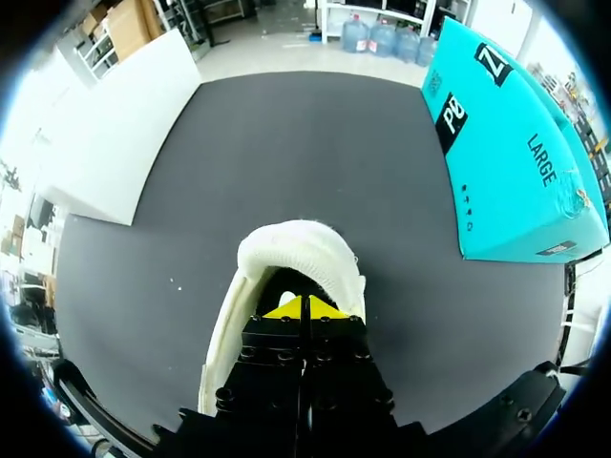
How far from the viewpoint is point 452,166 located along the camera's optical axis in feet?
0.611

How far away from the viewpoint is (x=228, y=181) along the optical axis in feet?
0.681

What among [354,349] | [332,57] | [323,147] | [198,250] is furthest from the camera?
[332,57]

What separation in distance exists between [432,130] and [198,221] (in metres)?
0.321

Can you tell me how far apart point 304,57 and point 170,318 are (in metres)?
2.290

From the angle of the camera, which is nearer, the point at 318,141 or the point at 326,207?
the point at 326,207

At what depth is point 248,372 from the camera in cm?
5.8

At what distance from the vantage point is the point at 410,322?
15.2 cm

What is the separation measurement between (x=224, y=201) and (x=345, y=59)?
85.22 inches

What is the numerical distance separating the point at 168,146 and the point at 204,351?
280mm

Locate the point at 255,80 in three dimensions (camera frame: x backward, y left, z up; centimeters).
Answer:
(-27.3, 8.6, 24.4)

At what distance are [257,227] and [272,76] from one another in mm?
267

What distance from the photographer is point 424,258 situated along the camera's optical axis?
170mm

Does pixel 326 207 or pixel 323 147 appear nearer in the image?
pixel 326 207

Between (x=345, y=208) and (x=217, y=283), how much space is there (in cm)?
14.2

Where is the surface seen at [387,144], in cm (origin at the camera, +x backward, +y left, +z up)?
(-21.3, -9.6, 9.5)

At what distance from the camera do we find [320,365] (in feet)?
0.206

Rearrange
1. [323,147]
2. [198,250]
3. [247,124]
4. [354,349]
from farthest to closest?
[247,124], [323,147], [198,250], [354,349]

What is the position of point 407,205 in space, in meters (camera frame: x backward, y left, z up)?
(-0.188, -0.103, 0.019)

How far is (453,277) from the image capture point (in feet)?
0.527

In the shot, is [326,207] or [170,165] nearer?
[326,207]

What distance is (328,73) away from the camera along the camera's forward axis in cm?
26.7

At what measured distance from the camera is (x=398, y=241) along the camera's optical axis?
177mm
